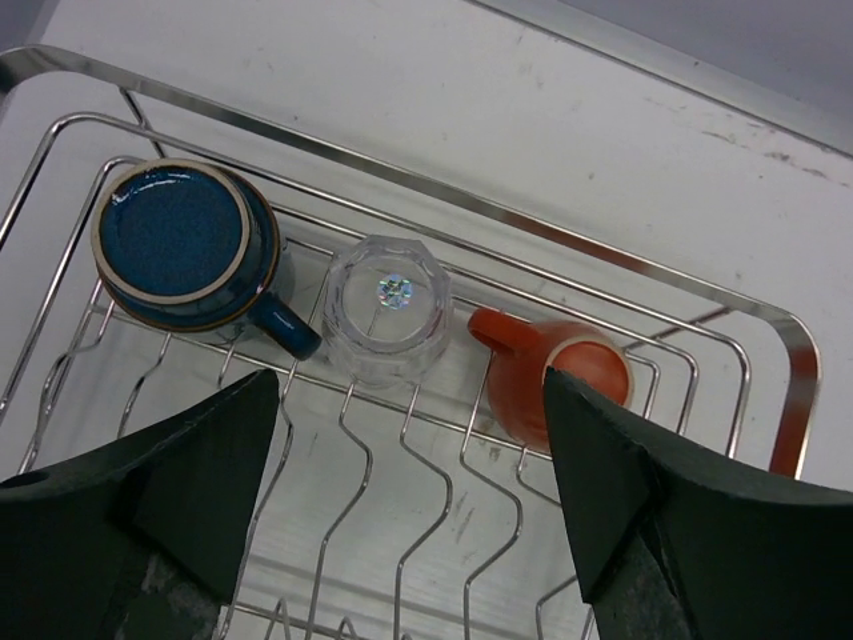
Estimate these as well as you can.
Prompt: Tell me: left or right, which way does the upturned dark blue mug at (180, 247) have to move in this photo to be in line with the gripper?
Response: right

Prompt: Does the orange-red mug at (523, 387) need to move down or up in the image so that it reaches the upturned dark blue mug at (180, 247)?
Response: up

Prompt: For the orange-red mug at (523, 387) to end up at the upturned dark blue mug at (180, 247), does it shift right or left?
Response: left

Prompt: Would 2 centimetres of travel straight ahead put the fingertips short of the upturned dark blue mug at (180, 247)?
Response: yes

